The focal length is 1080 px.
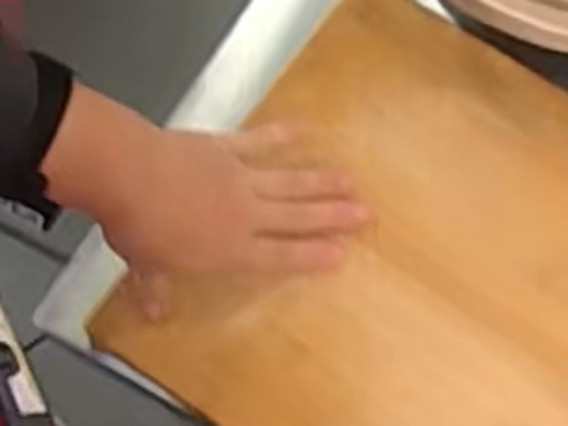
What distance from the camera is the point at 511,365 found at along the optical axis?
24.92 inches

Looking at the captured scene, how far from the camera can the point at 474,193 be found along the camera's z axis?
2.210 ft

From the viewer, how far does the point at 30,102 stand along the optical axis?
537 mm

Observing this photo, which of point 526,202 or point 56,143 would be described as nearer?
point 56,143

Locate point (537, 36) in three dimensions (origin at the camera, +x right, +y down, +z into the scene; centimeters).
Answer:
(13.9, -9.6, 59.2)

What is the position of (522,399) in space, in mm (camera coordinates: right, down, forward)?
(141, 110, 626)

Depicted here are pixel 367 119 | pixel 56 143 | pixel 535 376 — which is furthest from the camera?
pixel 367 119

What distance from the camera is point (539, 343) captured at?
635mm

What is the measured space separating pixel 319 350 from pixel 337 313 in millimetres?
25

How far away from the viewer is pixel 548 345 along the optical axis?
63.4cm

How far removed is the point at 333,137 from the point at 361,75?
0.05m

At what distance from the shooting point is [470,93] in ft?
2.30

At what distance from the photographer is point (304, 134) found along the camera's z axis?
2.199 feet

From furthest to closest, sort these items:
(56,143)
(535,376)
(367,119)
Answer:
(367,119) → (535,376) → (56,143)

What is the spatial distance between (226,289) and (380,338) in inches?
3.82

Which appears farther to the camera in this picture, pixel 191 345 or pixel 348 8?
pixel 348 8

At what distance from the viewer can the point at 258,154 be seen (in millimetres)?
642

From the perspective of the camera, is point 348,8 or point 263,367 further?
point 348,8

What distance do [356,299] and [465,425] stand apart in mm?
100

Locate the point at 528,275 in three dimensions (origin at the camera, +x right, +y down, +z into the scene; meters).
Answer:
(0.149, 0.037, 0.649)

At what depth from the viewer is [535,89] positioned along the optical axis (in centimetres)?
69.7

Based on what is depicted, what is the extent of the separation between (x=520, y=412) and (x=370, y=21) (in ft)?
0.89

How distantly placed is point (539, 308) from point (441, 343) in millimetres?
63
